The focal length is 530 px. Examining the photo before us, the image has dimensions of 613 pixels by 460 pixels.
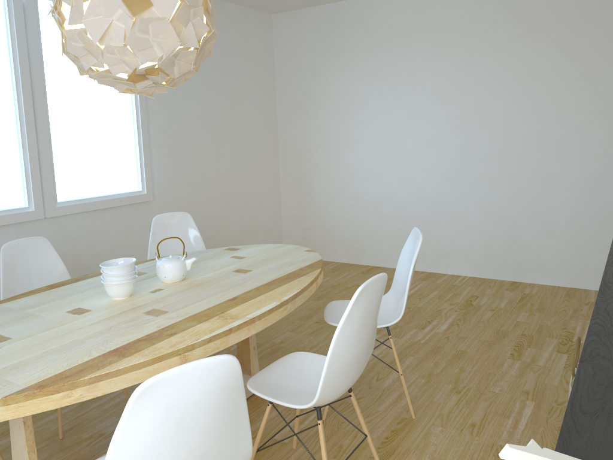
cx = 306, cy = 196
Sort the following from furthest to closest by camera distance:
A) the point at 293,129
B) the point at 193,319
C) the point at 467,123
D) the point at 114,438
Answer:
the point at 293,129 > the point at 467,123 > the point at 193,319 > the point at 114,438

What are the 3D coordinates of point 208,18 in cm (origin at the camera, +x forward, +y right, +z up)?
(211, -39, 71)

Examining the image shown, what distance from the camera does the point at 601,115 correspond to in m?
4.24

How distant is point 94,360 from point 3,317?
0.71 meters

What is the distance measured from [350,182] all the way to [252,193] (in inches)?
40.7

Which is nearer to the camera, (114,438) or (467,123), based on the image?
(114,438)

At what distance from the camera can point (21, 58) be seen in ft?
11.3

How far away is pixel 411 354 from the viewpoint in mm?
3321

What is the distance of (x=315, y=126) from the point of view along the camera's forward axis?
5.68m

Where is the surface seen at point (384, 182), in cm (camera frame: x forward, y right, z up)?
(533, 78, 14)

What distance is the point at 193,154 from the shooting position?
191 inches

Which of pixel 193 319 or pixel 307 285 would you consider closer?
pixel 193 319

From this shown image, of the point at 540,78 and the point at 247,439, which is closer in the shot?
the point at 247,439

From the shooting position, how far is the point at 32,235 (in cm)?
359

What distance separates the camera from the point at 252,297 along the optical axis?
223 cm

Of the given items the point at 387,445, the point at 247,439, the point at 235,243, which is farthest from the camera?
the point at 235,243

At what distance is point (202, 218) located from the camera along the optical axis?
497 centimetres

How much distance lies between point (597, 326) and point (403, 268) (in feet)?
5.39

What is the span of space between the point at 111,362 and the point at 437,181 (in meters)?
3.92

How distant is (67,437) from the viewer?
254cm

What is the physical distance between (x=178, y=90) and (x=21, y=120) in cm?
148

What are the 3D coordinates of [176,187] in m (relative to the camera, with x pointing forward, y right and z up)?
(4.68, -1.15, 0.08)

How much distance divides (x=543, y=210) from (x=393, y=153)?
1.47 meters
